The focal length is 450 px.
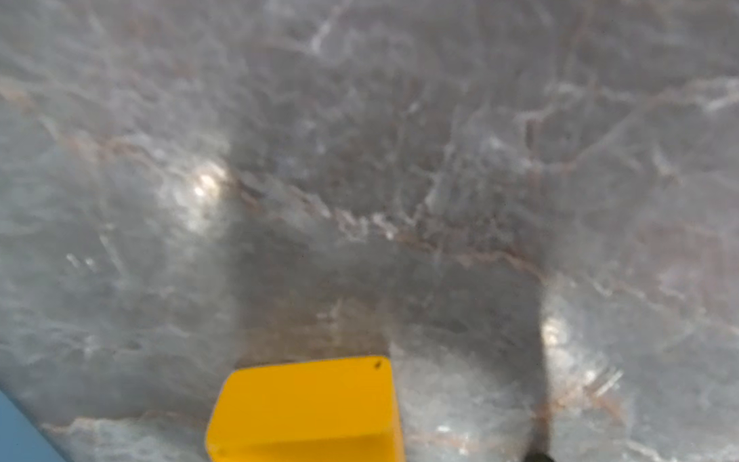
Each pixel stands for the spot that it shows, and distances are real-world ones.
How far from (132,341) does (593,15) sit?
83 millimetres

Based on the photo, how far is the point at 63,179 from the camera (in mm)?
65

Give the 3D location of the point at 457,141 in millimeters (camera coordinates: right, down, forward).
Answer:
(12, -11, 61)

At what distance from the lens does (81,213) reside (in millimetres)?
68

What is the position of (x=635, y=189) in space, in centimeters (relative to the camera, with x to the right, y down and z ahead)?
(3.8, -0.6, 6.3)

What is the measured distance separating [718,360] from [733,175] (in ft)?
0.114

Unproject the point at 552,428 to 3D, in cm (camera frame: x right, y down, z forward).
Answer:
(3.6, 3.6, 8.8)

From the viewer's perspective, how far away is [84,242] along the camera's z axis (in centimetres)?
7.0

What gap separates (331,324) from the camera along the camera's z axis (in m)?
0.077

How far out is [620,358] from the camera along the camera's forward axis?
0.078 m

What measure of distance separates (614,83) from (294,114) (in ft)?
0.135

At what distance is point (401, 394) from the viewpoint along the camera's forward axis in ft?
0.275

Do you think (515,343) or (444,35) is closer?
(444,35)

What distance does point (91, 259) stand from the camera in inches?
2.82

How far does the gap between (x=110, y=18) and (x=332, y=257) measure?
4.0 centimetres

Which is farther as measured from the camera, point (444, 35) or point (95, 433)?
point (95, 433)

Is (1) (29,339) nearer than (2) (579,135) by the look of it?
No

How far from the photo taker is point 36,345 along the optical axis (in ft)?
0.264

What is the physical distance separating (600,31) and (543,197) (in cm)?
2.1

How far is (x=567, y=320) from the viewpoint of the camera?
0.246 ft

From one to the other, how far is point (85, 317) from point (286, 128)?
4.7 cm
